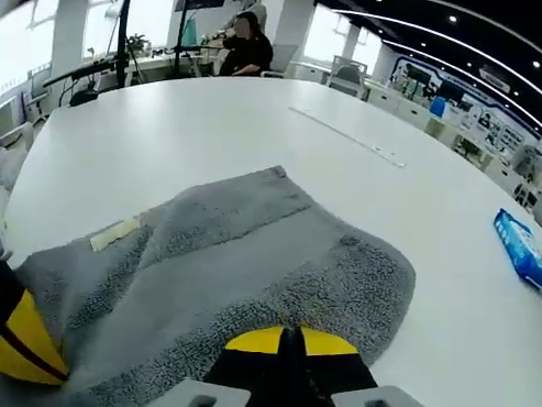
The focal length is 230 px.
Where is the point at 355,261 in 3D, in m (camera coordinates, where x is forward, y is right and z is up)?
(0.137, 0.053, -0.036)

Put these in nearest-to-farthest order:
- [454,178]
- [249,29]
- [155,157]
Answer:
[155,157] → [454,178] → [249,29]

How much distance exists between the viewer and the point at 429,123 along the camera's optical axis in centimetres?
200.8

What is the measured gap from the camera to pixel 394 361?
106mm

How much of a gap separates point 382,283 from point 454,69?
23.814 feet

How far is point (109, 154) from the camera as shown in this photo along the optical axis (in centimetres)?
24.3

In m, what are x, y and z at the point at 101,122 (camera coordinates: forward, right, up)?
(0.328, -0.316, 0.155)

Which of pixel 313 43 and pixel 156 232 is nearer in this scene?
pixel 156 232

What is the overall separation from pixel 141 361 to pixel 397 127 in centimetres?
82.5

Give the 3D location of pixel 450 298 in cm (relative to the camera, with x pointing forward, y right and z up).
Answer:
(14.9, 16.1, -8.4)

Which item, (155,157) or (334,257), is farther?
(155,157)

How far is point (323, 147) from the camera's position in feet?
1.153

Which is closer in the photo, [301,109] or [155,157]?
[155,157]

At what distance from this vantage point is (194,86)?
0.604 meters

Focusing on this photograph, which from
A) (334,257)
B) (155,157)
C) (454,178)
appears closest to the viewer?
(334,257)

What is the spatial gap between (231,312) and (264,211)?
0.287 ft

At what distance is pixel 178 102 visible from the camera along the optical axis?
444mm

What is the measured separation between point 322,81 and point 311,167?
2954 millimetres

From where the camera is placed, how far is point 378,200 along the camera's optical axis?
10.02 inches

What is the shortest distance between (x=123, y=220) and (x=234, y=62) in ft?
7.075

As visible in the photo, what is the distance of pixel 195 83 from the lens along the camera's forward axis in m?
0.652

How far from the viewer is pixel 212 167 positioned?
24.7 cm

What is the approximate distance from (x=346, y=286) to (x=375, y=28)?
7192 mm
